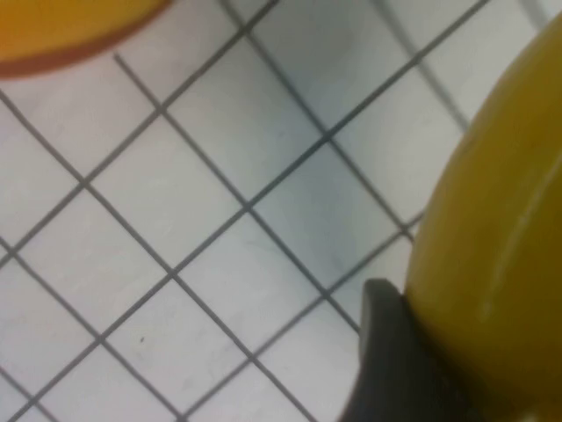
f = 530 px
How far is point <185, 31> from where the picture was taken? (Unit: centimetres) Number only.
20.0

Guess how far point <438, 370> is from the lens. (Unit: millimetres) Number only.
69

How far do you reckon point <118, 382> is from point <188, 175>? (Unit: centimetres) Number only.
9.5

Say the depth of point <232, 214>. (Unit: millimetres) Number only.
216

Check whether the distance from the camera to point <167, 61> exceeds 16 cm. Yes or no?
yes

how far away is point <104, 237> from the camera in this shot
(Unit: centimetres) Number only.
21.8

